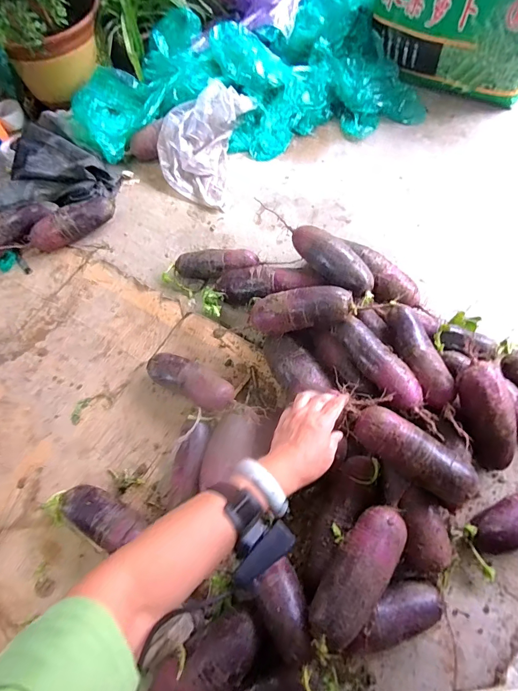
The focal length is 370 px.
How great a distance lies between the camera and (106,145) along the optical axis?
39.29 inches

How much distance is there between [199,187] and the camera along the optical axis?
0.988 m

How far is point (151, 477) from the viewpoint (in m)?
0.696

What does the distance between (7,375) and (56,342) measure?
0.117 m

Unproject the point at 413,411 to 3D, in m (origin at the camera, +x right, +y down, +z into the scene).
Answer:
(0.239, 0.103, 0.572)

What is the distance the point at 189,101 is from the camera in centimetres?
99.6

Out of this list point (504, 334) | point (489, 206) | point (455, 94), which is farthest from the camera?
point (455, 94)

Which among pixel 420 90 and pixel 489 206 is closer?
pixel 489 206

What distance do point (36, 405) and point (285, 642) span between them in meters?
0.631

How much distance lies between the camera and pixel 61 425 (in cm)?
75.7

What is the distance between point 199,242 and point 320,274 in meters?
0.344

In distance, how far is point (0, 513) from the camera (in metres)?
0.695

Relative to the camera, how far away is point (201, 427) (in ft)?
2.169

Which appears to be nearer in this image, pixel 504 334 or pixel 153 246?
pixel 504 334

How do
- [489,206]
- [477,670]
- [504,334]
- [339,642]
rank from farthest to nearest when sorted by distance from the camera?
[489,206]
[504,334]
[477,670]
[339,642]

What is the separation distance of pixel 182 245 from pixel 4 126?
720mm

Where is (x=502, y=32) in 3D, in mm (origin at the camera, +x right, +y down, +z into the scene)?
(564, -724, 857)

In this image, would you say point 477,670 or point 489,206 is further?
point 489,206

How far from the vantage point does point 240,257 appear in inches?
32.12

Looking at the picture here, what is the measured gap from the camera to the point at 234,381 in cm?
75.0

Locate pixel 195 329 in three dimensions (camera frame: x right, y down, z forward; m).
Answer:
(-0.136, -0.034, 0.805)

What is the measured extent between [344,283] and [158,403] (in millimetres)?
430

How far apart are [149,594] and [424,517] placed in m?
0.415
